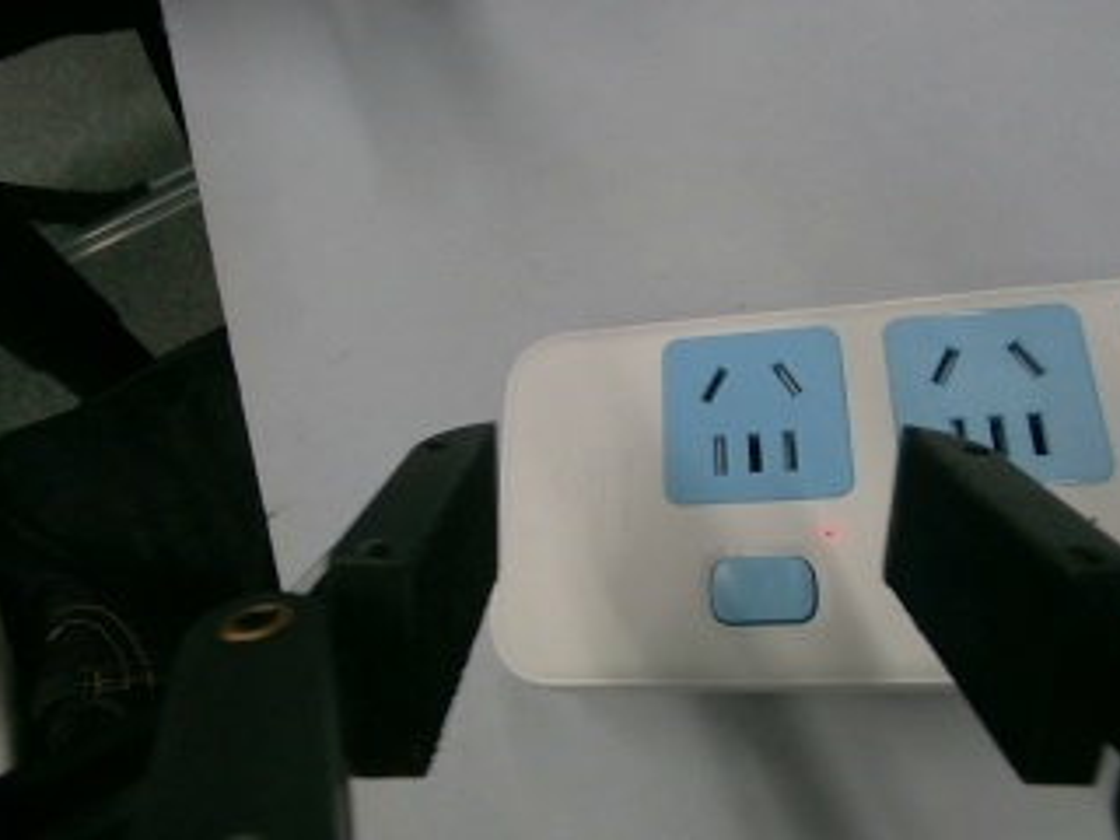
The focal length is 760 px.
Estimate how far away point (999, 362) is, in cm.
13.7
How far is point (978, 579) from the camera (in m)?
0.078
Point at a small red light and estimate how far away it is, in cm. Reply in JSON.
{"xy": [827, 530], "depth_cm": 13.3}
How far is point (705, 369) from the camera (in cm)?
14.9
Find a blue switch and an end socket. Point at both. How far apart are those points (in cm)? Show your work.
Blue switch: at (761, 589), depth ≈ 13.1 cm
End socket: at (754, 418), depth ≈ 14.3 cm
Gap in the image plane ≈ 3.0 cm
Depth gap = 14.3 - 13.1 = 1.2 cm
Straight-line distance = √(gap in the image plane² + depth gap²) = √(3.0² + 1.2²) = 3.2 cm
